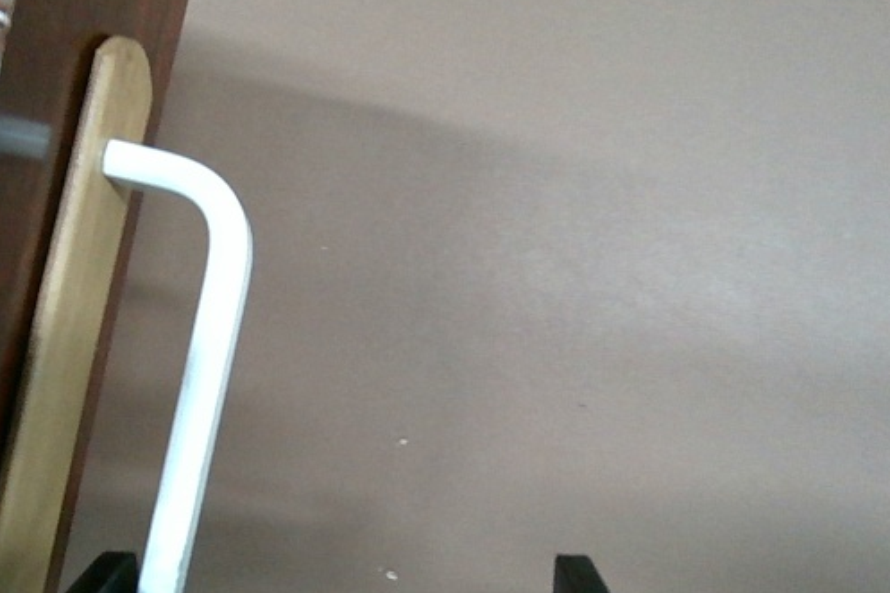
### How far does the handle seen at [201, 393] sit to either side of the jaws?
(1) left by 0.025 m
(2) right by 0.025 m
1

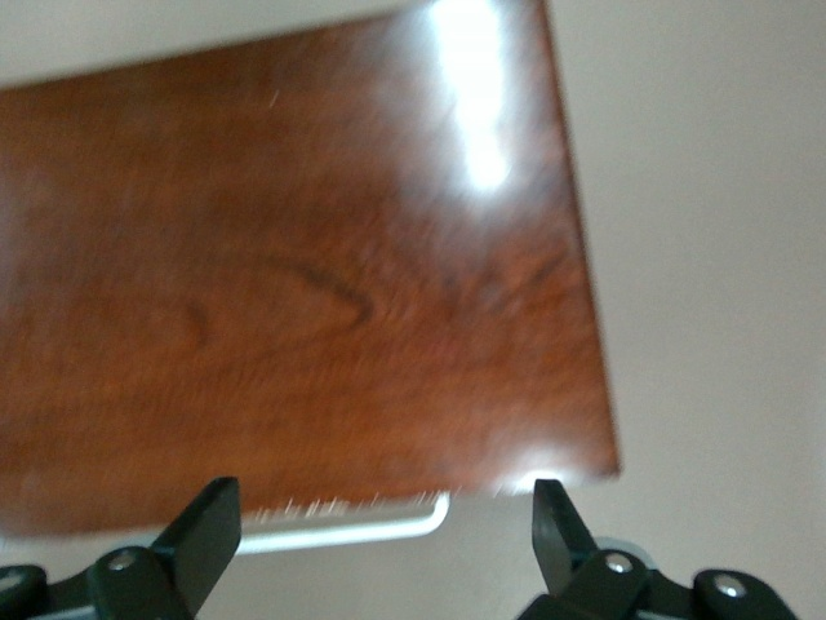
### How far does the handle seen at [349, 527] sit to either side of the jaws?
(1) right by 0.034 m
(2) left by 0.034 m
2

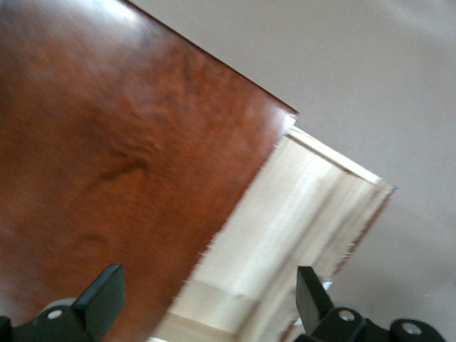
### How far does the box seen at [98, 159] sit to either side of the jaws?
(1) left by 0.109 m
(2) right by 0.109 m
1

